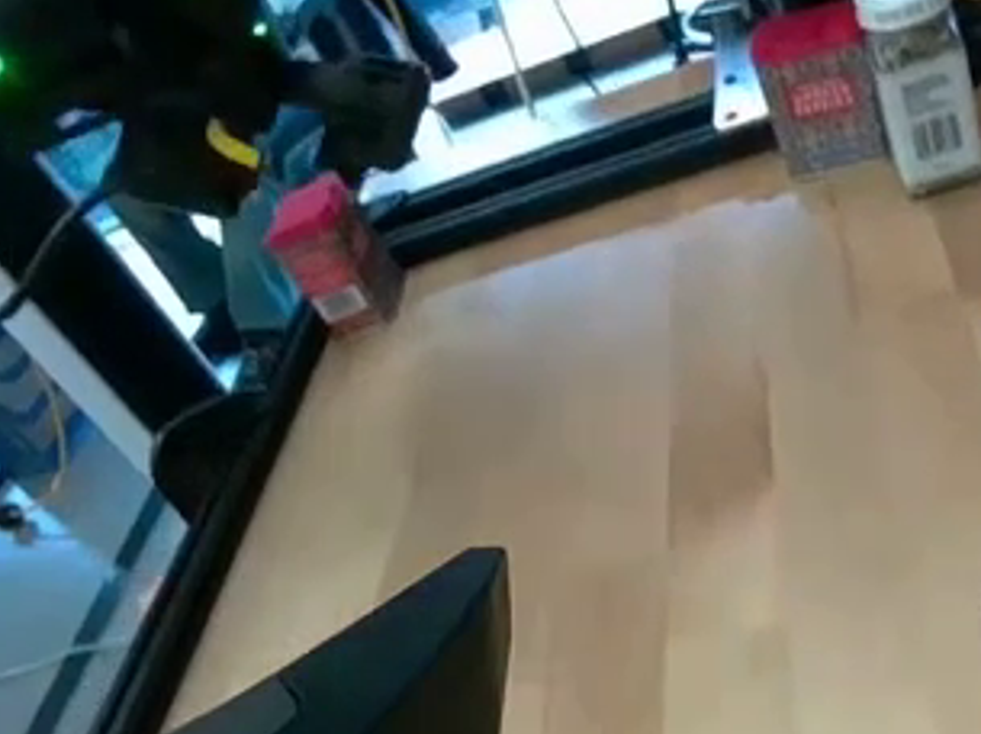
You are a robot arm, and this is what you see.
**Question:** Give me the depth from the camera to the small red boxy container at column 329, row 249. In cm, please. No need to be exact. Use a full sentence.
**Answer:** Seen from the camera, the small red boxy container at column 329, row 249 lies at a depth of 63 cm.

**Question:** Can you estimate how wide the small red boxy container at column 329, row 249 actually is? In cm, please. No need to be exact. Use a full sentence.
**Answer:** The real width of the small red boxy container at column 329, row 249 is roughly 6 cm.

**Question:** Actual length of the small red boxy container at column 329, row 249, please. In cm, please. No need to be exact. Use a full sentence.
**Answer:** The longest visible dimension of the small red boxy container at column 329, row 249 is 9 cm.

